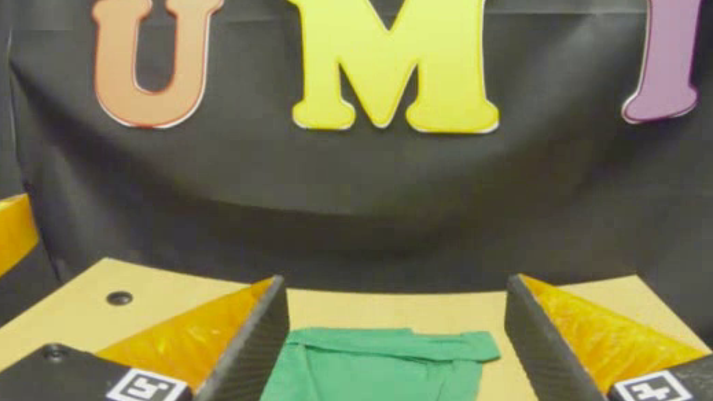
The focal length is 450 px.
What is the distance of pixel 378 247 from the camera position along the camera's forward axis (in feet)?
2.686

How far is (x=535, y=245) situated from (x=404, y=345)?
316 millimetres

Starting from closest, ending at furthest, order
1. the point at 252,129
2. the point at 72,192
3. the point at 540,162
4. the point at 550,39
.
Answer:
the point at 550,39
the point at 540,162
the point at 252,129
the point at 72,192

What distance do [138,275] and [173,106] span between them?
0.404 meters

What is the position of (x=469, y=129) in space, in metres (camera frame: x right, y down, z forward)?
(0.181, -0.125, 0.681)

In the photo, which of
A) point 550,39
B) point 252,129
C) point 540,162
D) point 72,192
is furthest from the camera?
point 72,192

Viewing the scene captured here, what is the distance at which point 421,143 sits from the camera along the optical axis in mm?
711

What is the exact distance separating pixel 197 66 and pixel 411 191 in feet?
1.516

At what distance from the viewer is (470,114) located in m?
0.671

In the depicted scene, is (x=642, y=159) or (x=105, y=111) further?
(x=105, y=111)

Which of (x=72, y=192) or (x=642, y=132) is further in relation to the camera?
(x=72, y=192)

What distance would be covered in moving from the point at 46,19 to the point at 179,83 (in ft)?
1.412

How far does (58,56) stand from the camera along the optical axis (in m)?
0.764

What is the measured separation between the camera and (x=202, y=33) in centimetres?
71.5

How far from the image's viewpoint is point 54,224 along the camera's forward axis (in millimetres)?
907

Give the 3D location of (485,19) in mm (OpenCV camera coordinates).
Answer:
(203, -316, 613)

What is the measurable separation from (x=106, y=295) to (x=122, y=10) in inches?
25.08

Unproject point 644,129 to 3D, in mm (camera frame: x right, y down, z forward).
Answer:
(488, -110, 623)

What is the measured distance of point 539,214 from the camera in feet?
2.425

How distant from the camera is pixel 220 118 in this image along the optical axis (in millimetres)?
764

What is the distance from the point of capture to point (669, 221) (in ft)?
2.242

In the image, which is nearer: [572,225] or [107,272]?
[572,225]

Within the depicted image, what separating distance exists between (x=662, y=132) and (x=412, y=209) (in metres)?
0.467
